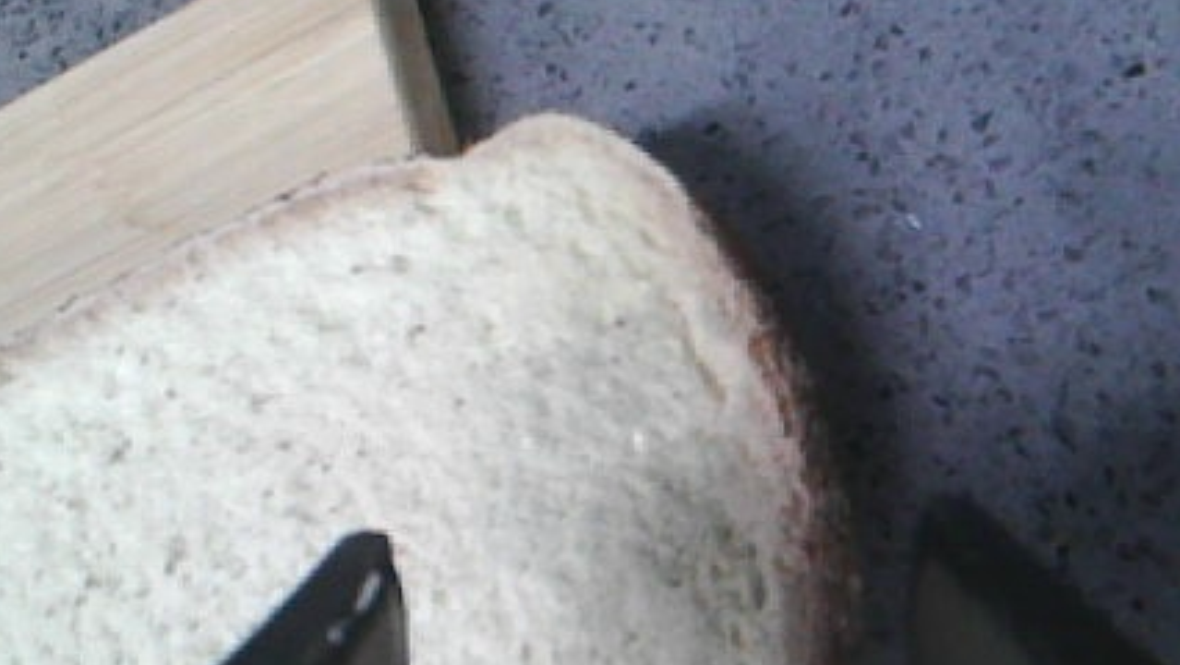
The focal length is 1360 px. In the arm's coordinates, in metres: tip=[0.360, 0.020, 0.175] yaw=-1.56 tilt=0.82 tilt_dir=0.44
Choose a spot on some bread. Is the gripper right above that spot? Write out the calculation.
Bread: pixel (499, 358)
Where the gripper would land: (806, 648)
Error right in the image: about -0.037 m
Error up in the image: about 0.036 m
Image right, in the arm's axes = (cos(yaw), sin(yaw)) = (cos(-1.56), sin(-1.56)) = (0.011, -1.000)
Image up, in the arm's axes = (-sin(yaw), cos(yaw)) = (1.000, 0.011)
Move = error right * image right + error up * image up = -0.037 * (0.011, -1.000) + 0.036 * (1.000, 0.011) = (0.036, 0.037) m
Target = tip + move = (0.360, 0.020) + (0.036, 0.037) = (0.396, 0.057) m
Distance to move = sqrt(0.036^2 + 0.037^2) = 0.052 m
Lined up (within 0.02 m)? 0.052 >= 0.02, so no
